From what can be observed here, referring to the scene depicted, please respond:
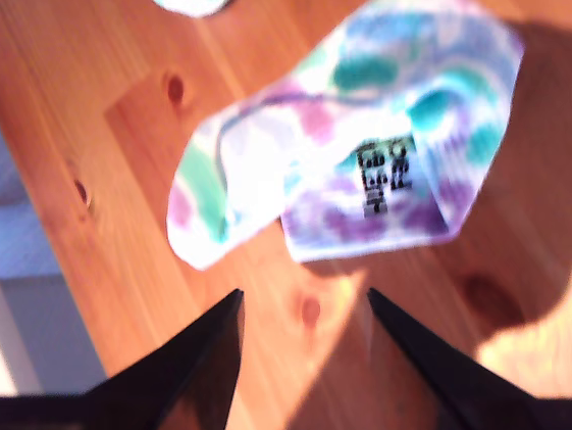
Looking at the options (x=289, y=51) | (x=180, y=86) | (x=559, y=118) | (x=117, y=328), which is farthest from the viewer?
(x=117, y=328)

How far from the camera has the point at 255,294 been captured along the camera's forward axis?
277 mm

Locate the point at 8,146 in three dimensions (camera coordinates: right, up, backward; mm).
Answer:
(-205, 51, -349)

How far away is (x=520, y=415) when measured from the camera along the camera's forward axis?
0.057 meters

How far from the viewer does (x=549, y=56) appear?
0.215 m

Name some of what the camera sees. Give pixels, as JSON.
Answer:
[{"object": "loose sock", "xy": [373, 154]}]

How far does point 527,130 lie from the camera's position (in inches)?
8.63

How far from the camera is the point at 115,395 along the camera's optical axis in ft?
0.259

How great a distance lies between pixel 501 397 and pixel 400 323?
3.2 centimetres

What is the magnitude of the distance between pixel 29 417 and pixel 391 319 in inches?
3.02

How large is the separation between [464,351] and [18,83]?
34.7 centimetres

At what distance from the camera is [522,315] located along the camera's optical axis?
0.223m

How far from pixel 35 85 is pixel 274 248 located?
21.8 centimetres

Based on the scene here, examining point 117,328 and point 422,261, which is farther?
point 117,328

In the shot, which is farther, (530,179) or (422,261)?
(422,261)

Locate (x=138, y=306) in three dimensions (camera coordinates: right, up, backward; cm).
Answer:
(-9.7, -6.0, -31.0)

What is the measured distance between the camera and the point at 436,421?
8.3 centimetres

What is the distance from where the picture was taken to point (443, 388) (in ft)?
0.266
